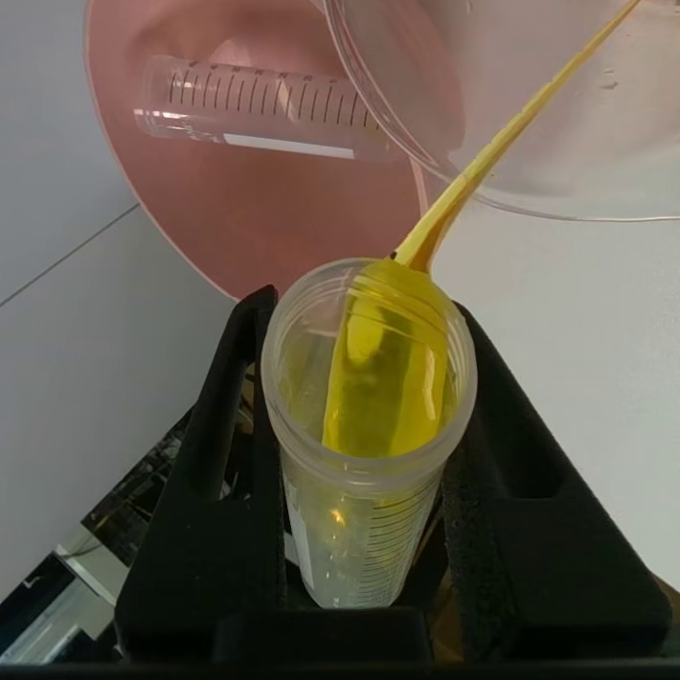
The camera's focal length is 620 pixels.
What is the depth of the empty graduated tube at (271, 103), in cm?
22.0
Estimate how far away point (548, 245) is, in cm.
25.3
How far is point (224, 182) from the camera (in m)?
0.283
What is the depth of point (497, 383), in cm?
9.8
